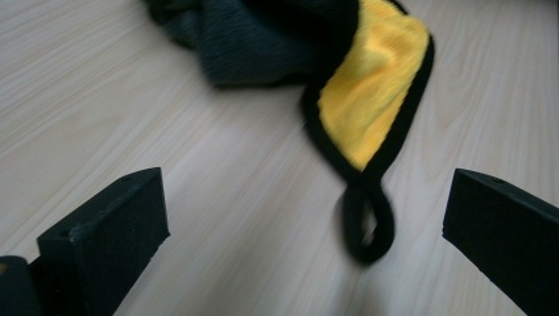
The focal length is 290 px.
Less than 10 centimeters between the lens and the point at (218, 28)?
no
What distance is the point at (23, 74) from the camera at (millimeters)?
about 179 millimeters
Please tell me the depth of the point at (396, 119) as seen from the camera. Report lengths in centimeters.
about 17.4 centimeters
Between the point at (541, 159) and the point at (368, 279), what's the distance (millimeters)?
about 134 millimeters
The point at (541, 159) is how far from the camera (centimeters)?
about 16.8 centimeters
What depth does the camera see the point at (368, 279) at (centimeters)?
about 12.6 centimeters
